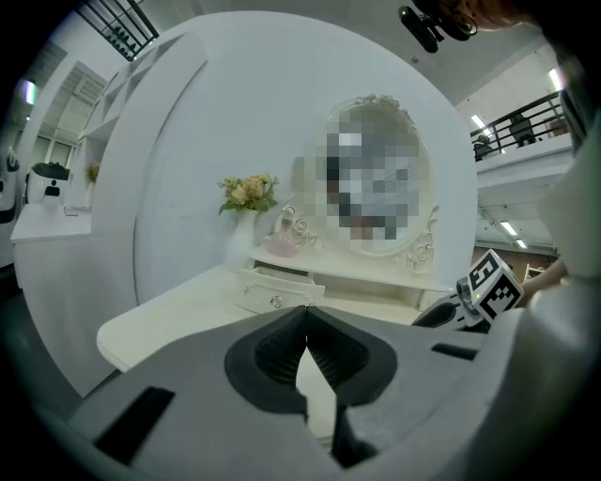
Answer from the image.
If I'm looking through this camera, how far away is point (297, 266)? 336mm
If I'm looking through this camera, how far away is point (333, 255)? 471mm
If I'm looking through this camera, how far away is point (184, 219)? 475mm
